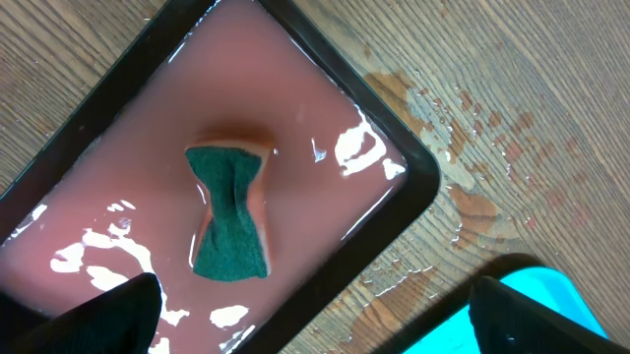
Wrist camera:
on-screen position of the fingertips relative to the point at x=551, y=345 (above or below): above
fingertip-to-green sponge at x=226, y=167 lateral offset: 53 mm left
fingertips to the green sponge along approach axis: 104 mm
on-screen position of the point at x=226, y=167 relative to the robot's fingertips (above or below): above
